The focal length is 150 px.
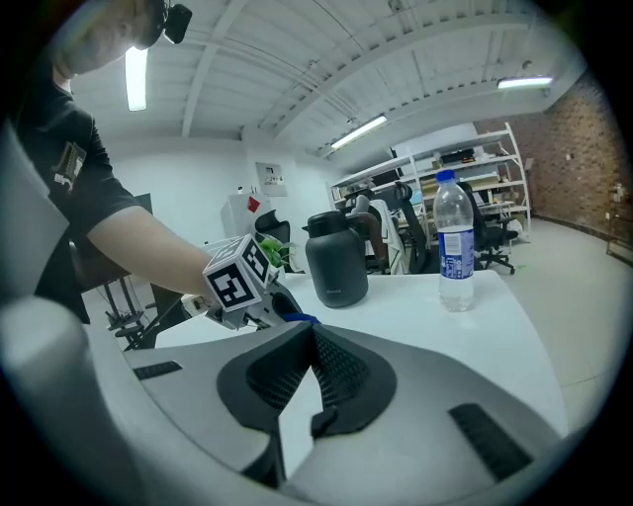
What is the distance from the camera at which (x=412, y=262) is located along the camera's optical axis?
3.702ft

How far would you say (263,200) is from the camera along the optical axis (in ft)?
5.582

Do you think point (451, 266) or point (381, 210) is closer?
point (451, 266)

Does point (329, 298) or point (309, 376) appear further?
point (329, 298)

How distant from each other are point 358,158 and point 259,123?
94.38 inches

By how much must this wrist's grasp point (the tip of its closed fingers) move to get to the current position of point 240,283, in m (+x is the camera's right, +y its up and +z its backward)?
(-0.084, 0.014, -0.058)

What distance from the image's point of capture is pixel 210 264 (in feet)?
0.575

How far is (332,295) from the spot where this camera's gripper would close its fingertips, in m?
0.222

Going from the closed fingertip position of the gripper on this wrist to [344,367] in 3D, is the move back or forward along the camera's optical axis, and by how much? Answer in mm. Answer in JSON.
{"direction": "back", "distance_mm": 37}

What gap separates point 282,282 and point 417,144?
4110 mm

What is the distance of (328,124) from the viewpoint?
2.269 metres

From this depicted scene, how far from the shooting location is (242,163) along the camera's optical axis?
6.539ft

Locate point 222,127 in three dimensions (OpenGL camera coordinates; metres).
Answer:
(-1.497, 1.934, -1.723)

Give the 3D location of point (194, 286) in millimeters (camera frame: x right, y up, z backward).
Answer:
(-197, -58, -197)

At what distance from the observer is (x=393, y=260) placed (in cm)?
128.9

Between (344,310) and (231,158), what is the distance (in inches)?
100.73

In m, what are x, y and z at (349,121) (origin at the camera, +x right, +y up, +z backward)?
(0.596, 2.359, -2.189)

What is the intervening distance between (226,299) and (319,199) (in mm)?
3062

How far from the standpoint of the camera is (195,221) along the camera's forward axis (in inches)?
61.34

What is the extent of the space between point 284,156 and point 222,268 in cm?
287.7

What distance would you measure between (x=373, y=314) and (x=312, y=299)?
18.3 centimetres

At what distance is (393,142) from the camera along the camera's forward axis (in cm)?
279.8

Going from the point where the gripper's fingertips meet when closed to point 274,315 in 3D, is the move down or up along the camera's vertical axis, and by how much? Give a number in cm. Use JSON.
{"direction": "down", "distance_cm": 4.8}

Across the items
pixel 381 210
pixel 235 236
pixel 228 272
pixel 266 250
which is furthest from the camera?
pixel 235 236

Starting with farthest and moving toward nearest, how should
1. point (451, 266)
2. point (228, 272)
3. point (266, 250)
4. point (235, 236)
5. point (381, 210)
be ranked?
point (235, 236)
point (381, 210)
point (266, 250)
point (451, 266)
point (228, 272)

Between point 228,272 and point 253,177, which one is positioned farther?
point 253,177

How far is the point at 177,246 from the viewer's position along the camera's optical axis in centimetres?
18.7
